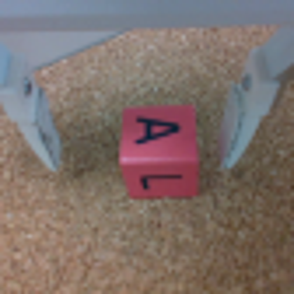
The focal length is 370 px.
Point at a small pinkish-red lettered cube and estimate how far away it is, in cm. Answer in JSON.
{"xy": [162, 152], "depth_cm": 16.7}
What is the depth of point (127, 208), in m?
0.191
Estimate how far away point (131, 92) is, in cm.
24.1
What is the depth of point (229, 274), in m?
0.167
